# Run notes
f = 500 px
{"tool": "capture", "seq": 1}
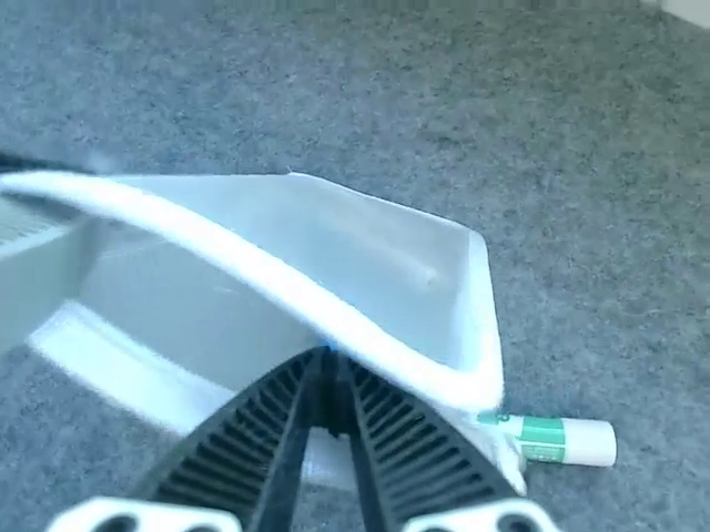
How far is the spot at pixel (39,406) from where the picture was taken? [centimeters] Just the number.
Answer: 24.8
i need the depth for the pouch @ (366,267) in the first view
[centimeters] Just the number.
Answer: 26.0
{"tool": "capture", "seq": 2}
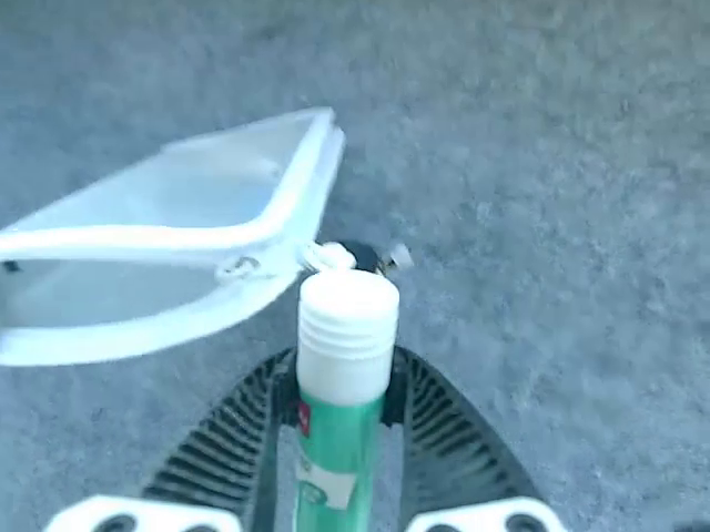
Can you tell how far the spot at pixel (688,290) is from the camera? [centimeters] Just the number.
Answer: 25.9
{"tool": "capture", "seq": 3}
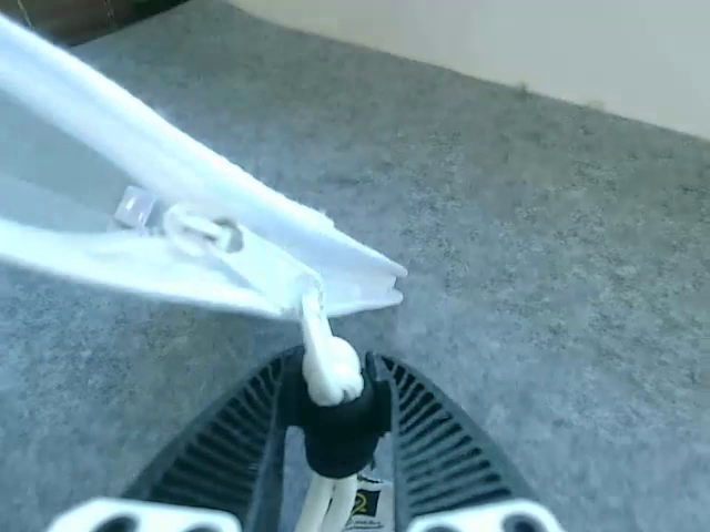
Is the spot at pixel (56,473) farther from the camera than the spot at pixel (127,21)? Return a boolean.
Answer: false
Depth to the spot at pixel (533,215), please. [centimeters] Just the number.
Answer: 31.3
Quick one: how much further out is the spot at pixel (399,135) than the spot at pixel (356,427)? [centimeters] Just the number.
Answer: 27.6
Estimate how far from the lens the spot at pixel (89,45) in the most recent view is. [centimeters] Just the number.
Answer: 55.2
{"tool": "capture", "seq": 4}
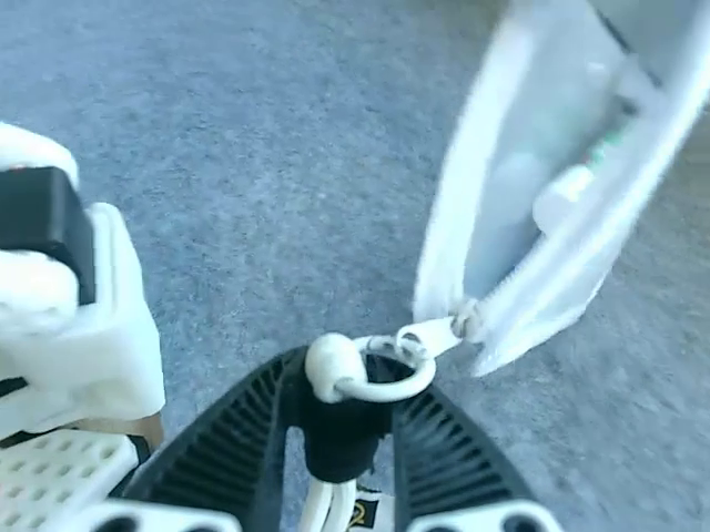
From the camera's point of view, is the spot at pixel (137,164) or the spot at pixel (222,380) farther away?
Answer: spot at pixel (137,164)
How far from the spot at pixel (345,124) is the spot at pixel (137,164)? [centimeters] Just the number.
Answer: 14.9
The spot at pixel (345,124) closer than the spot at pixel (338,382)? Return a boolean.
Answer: false
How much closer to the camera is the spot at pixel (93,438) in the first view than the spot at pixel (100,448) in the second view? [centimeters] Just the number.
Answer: 10.4
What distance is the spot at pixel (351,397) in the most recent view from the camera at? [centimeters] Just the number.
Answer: 10.9
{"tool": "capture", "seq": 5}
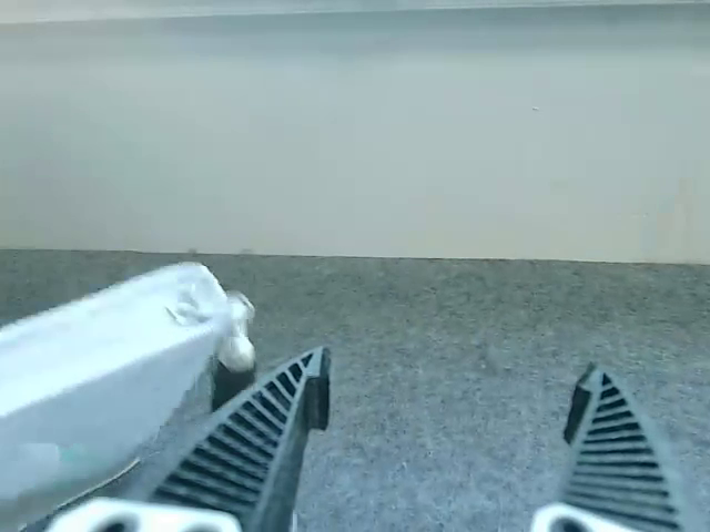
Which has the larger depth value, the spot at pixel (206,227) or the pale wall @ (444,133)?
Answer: spot at pixel (206,227)
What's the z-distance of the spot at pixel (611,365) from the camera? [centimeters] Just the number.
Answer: 38.7
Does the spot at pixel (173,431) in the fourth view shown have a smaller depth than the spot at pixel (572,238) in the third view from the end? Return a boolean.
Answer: true
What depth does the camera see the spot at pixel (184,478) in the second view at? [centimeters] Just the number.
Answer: 8.2
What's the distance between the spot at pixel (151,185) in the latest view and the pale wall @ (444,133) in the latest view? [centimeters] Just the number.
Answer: 30.6
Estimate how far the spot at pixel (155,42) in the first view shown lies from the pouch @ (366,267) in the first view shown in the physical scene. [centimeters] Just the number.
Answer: 21.6
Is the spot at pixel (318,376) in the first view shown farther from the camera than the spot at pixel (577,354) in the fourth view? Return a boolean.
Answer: false
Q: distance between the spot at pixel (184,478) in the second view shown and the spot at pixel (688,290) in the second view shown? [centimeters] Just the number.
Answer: 26.4
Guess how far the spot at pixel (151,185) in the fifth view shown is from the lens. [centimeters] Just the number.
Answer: 52.4
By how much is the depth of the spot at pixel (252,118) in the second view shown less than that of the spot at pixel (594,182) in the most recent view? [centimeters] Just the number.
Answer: 13.2
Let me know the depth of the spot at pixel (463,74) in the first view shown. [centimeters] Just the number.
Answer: 30.3
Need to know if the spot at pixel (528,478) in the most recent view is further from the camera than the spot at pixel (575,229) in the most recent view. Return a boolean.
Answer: false
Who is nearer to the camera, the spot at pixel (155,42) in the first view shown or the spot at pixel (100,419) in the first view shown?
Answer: spot at pixel (100,419) in the first view shown
